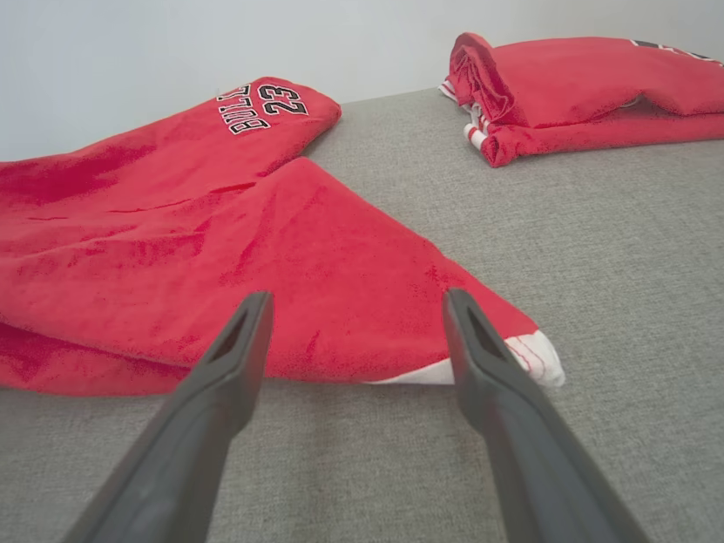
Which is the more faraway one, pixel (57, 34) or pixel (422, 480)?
Pixel (57, 34)

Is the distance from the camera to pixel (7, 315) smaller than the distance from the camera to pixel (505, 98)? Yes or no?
Yes

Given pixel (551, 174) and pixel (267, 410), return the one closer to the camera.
Pixel (267, 410)

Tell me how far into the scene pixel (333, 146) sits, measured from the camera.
Roughly 13 inches

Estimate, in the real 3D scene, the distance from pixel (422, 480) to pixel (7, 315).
Roughly 7 inches

